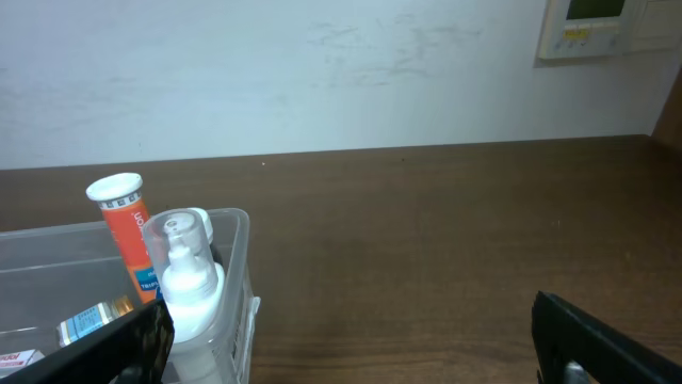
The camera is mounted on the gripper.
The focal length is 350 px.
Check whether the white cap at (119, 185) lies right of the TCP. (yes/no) no
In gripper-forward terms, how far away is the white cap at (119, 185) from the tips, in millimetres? 145 mm more.
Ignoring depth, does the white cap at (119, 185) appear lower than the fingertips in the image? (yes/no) No.
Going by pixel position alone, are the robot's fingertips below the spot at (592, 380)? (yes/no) No.
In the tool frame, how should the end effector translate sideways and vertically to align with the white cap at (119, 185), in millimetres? You'd move 152 mm left and 24 mm down.
